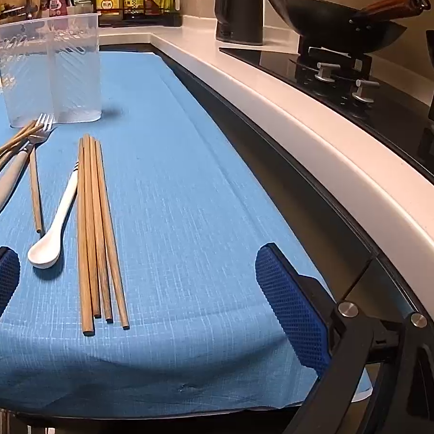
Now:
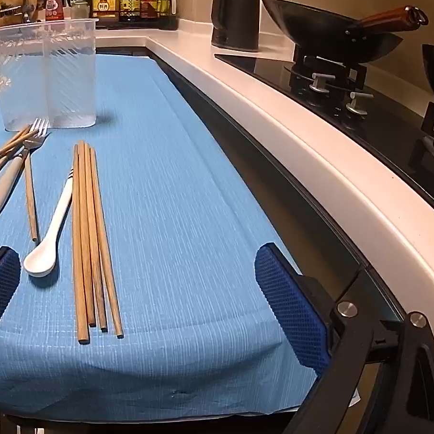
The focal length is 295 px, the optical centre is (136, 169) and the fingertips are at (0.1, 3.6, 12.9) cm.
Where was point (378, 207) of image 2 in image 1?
[388, 193]
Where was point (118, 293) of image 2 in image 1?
[125, 283]
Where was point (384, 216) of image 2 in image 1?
[396, 201]
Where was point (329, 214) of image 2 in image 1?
[340, 203]
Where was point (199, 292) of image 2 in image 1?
[208, 283]
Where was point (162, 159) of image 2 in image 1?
[169, 151]
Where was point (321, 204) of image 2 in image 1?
[332, 194]
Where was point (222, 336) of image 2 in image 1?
[231, 327]
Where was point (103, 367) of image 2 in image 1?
[109, 360]
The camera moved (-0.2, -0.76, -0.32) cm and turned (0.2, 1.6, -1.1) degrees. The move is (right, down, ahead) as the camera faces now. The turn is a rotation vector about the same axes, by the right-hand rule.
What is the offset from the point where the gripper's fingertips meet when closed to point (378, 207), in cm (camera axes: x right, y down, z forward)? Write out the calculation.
Same point in image 1: (388, 193)
Lens distortion: too large to triangulate
Depth by eye: about 17.3 cm
Right of the camera: about 19.1 cm
Down from the camera: about 3.0 cm
From the fingertips = (right, down, depth) - fingertips = (19.1, 3.0, 17.3) - (0.1, 3.6, 12.9) = (19.0, -0.6, 4.4) cm
Between the fingers? no
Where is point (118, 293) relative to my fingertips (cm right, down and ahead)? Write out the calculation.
Same point in image 1: (125, 283)
Lens distortion: small
With the camera's turn undone = (125, 283) rotated by (-0.2, -1.6, 1.1) degrees = (115, 284)
Parallax in y = 284 - 293 = -9 px, too small to triangulate
Depth by eye: about 18.8 cm
Right of the camera: about -1.2 cm
Down from the camera: about 8.4 cm
From the fingertips = (right, down, depth) - fingertips = (-1.2, 8.4, 18.8) - (0.1, 3.6, 12.9) = (-1.3, 4.8, 5.9) cm
Between the fingers? no
